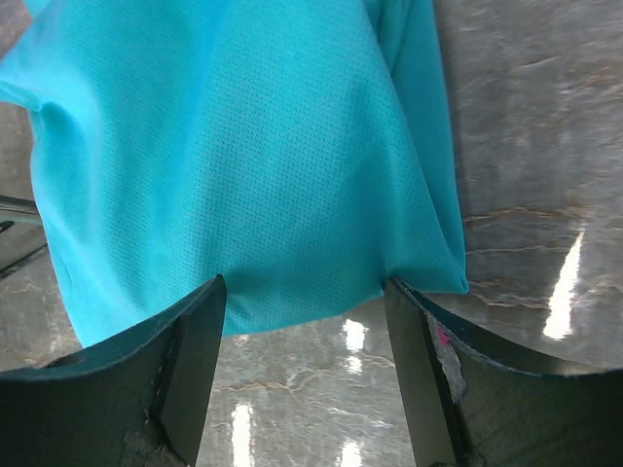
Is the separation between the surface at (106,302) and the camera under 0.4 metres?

yep

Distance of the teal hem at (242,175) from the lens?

14.4 centimetres

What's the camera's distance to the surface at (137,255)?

16.5 centimetres

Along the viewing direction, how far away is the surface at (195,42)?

15.5 centimetres

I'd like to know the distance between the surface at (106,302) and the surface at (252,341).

7.4 centimetres

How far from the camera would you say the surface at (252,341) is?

19.2 centimetres

